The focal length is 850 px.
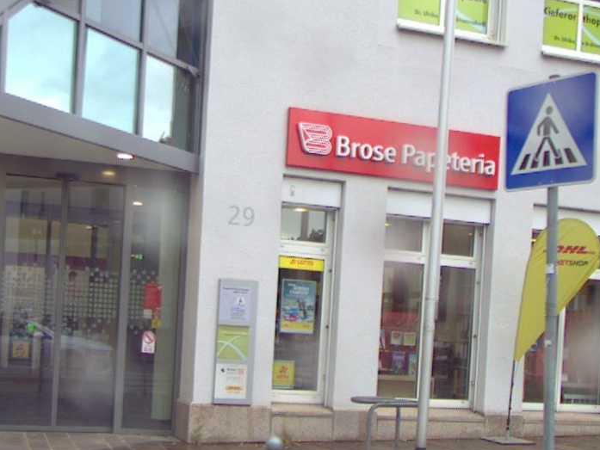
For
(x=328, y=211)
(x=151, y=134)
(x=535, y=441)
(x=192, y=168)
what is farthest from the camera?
(x=535, y=441)

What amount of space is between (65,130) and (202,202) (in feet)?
5.73

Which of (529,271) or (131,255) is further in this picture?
(529,271)

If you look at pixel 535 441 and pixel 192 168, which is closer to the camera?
pixel 192 168

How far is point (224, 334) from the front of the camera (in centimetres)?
963

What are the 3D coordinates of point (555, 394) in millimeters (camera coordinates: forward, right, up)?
(11909, 3431, -2231)

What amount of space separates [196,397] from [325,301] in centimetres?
203

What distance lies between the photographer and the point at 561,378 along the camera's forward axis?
501 inches

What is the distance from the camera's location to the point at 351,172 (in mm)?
10499

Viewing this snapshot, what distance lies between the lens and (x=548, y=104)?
17.1ft

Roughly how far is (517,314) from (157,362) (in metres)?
4.60

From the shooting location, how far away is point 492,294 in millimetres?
11279

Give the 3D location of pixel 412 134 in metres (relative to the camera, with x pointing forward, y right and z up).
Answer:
(10.82, 1.33, 1.03)

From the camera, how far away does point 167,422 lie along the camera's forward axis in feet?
32.5

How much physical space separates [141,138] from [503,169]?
4.73 metres

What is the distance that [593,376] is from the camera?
12197mm

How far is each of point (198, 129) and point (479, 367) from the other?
4.63 m

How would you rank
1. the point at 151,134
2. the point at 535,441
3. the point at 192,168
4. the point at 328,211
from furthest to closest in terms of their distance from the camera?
the point at 535,441 > the point at 328,211 > the point at 192,168 > the point at 151,134

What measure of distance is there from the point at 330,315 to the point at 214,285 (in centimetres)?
155

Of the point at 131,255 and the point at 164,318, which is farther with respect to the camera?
the point at 164,318

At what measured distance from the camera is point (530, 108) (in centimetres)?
527

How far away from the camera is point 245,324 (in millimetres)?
9737

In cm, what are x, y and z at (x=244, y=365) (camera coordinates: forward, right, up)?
(970, -65, -155)
